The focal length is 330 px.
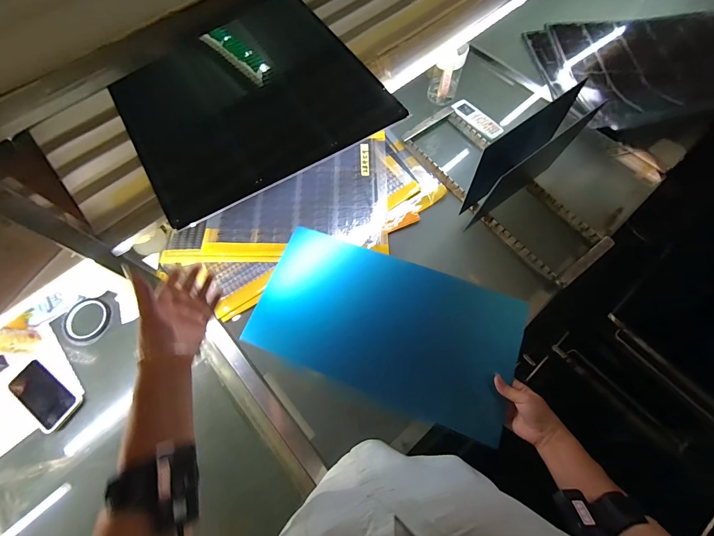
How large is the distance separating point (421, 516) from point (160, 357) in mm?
321

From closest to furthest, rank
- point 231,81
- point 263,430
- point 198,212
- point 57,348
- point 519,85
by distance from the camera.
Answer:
point 198,212
point 231,81
point 263,430
point 57,348
point 519,85

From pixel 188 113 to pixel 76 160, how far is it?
194mm

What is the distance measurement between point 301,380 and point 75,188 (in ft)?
1.62

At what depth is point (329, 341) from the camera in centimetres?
67.2

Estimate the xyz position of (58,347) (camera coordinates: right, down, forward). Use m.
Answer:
(-0.645, 0.171, 0.703)

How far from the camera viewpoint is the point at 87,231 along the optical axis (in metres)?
0.44

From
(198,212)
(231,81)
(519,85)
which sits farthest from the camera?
(519,85)

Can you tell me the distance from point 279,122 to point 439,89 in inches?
21.67

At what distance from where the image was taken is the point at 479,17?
678 millimetres

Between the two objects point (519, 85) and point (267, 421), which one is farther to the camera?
point (519, 85)

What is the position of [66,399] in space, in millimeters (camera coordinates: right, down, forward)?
(-570, 258, 638)

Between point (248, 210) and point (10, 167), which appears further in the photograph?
point (248, 210)

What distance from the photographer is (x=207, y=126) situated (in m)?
0.51

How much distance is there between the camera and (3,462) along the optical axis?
2.076 ft

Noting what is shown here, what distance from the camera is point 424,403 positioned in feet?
2.08

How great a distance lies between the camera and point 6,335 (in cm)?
62.4

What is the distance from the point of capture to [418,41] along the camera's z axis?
1.963 ft

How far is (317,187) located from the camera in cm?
82.5

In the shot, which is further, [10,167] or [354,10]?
[354,10]

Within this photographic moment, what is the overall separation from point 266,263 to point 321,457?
41.6cm

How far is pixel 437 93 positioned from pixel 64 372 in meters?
1.09

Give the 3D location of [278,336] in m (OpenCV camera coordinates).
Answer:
(-0.159, 0.139, 0.660)
